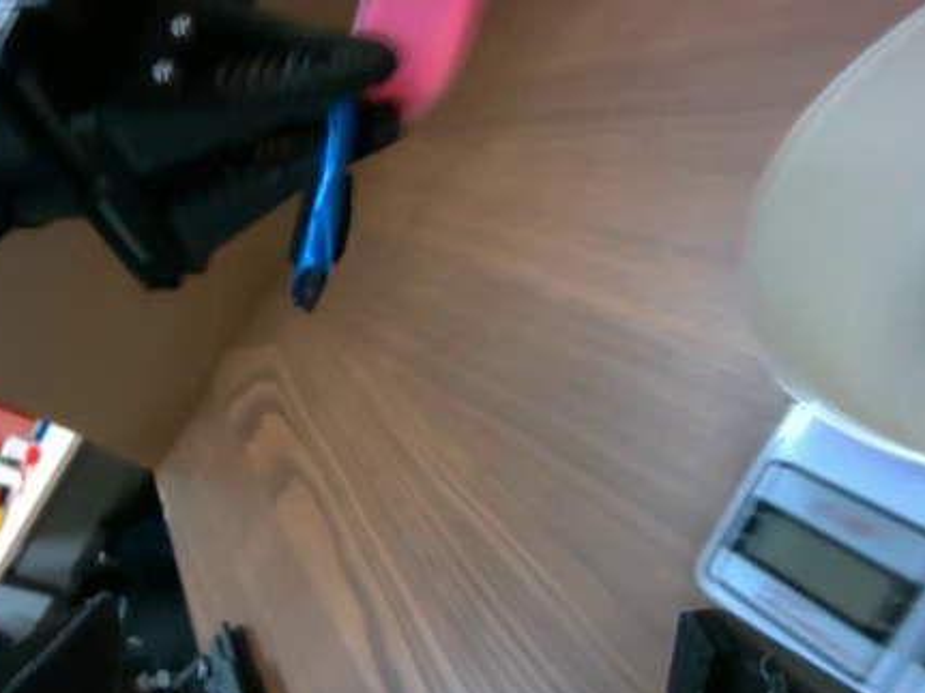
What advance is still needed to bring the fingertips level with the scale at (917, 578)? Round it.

11 cm

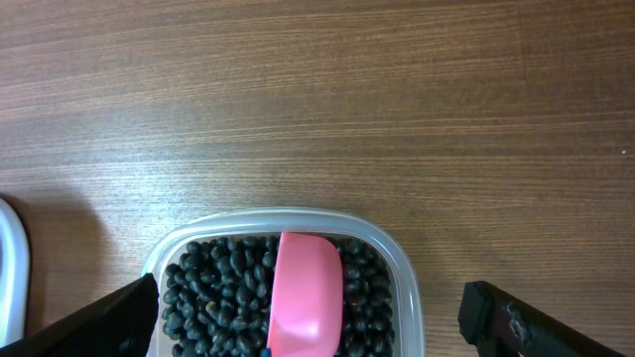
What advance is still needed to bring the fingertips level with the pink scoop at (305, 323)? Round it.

4 cm

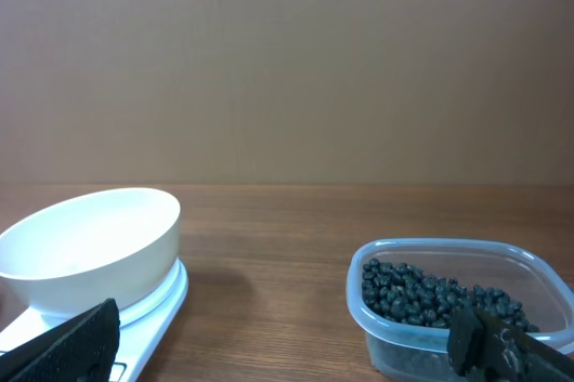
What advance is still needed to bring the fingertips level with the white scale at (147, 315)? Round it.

18 cm

